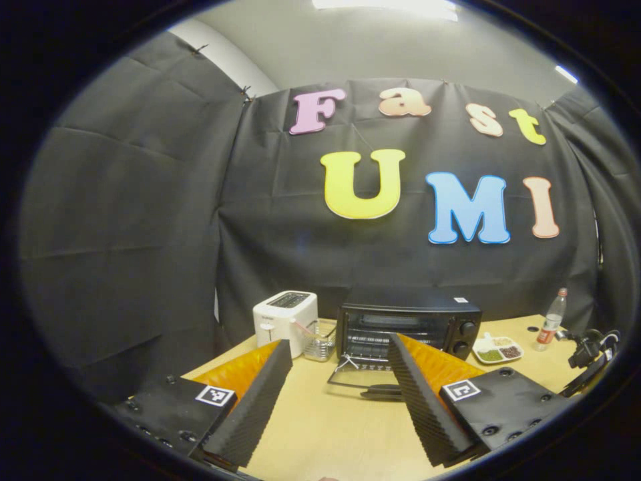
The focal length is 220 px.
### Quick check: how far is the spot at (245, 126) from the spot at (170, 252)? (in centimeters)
88.4 centimeters

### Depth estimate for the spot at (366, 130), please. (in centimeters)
84.9 centimeters

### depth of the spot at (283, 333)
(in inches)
20.5 inches

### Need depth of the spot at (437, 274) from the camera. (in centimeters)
73.2 centimeters

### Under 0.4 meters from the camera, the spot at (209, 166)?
no

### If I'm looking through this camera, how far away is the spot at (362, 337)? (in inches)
21.7 inches

